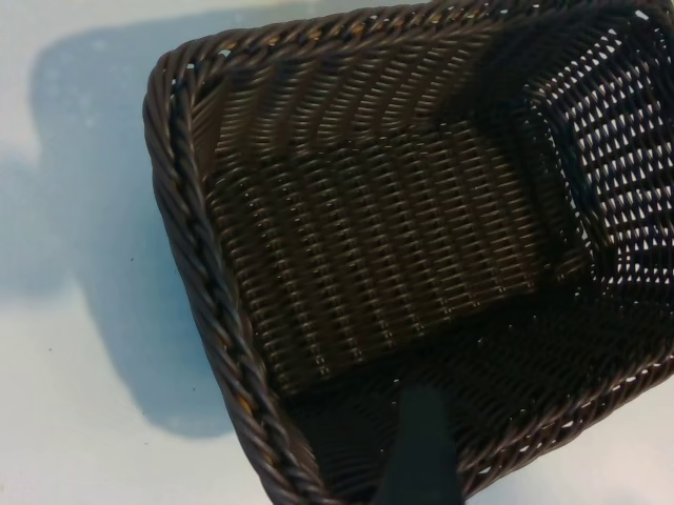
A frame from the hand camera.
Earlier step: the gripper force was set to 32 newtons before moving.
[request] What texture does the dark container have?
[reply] Woven
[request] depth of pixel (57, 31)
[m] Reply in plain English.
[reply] The estimated depth of pixel (57, 31) from the camera is 0.255 m.
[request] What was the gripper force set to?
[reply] 32 newtons
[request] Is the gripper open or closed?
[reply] Can't tell from this view
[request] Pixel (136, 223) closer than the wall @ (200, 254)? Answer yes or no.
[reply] no
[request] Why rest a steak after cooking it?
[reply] Resting helps the meat keep its juices when it is cut.
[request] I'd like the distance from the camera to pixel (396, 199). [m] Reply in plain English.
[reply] From the lens, pixel (396, 199) is about 0.282 m away.
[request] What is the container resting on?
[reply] A plain, pale surface
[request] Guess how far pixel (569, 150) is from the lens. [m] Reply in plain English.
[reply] In this image, the depth of pixel (569, 150) is roughly 0.315 m.
